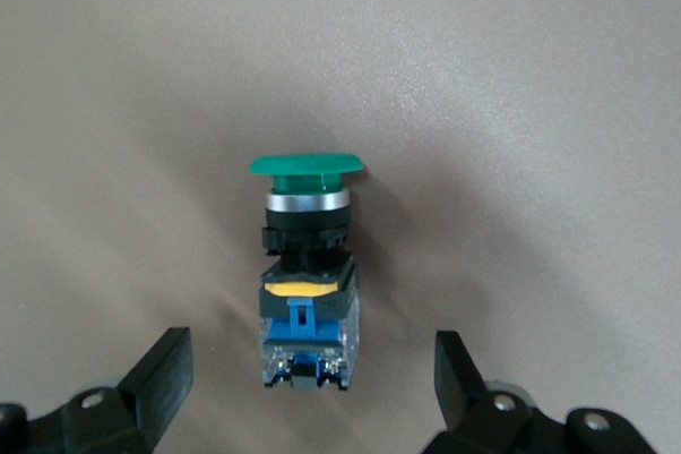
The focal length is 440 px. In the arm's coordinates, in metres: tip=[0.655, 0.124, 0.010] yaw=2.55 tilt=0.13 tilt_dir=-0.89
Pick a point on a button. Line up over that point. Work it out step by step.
Button: at (308, 284)
Where the gripper would land: (317, 343)
Error right in the picture ≈ 0.003 m
Error up in the picture ≈ 0.030 m
Picture right, in the arm's axes = (cos(yaw), sin(yaw)) = (cos(2.55), sin(2.55)) = (-0.830, 0.558)
Picture up, in the arm's axes = (-sin(yaw), cos(yaw)) = (-0.558, -0.830)
Move = error right · picture right + error up · picture up = 0.003 · (-0.830, 0.558) + 0.030 · (-0.558, -0.830) = (-0.019, -0.023) m
Target = tip + move = (0.655, 0.124) + (-0.019, -0.023) = (0.636, 0.101) m
Length of the move = √((-0.019)² + (-0.023)²) = 0.030 m
Lined up before the move (within 0.02 m)? 0.030 ≥ 0.02, so no
